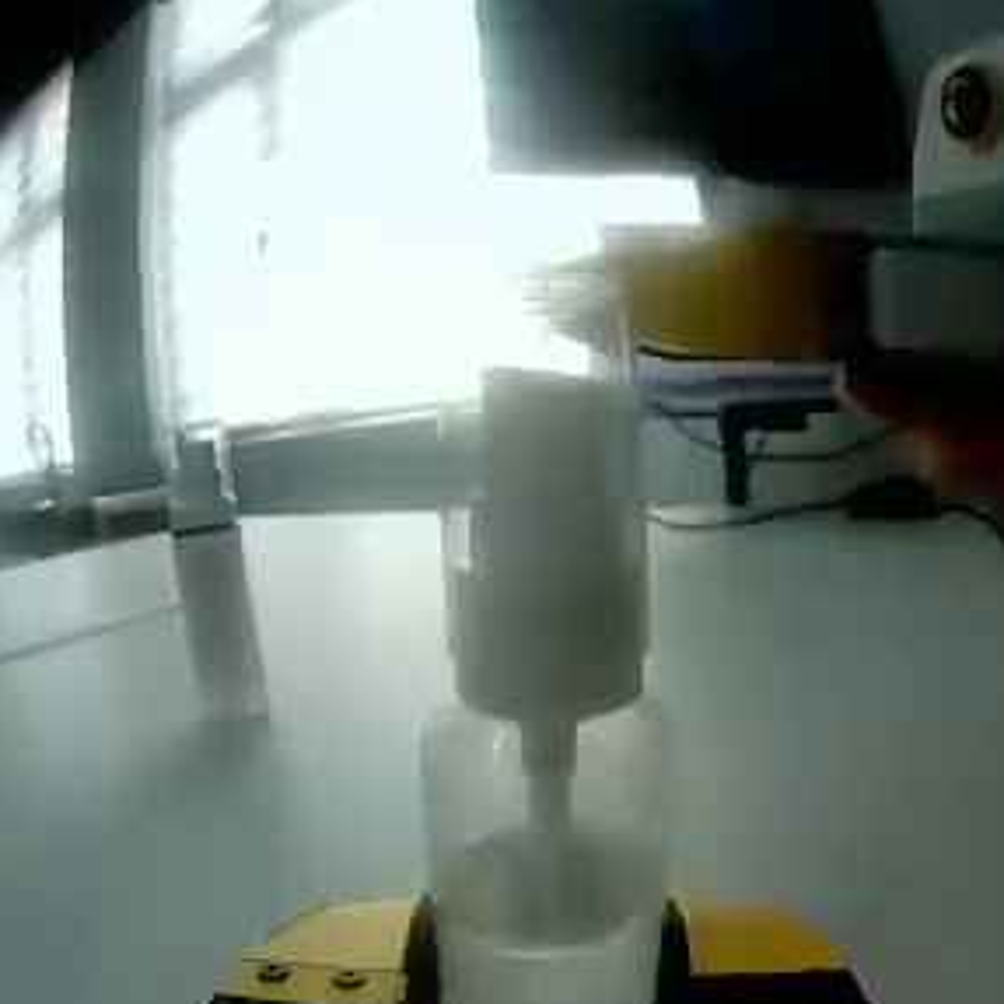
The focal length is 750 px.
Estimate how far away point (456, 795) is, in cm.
8.8
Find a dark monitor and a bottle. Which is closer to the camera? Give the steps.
Dark monitor: pixel (627, 64), depth ≈ 78.6 cm
Bottle: pixel (550, 746), depth ≈ 8.2 cm
Compare the depths: 8.2 < 78.6
Answer: bottle
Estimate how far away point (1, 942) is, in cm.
14.3
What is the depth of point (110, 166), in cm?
200.4
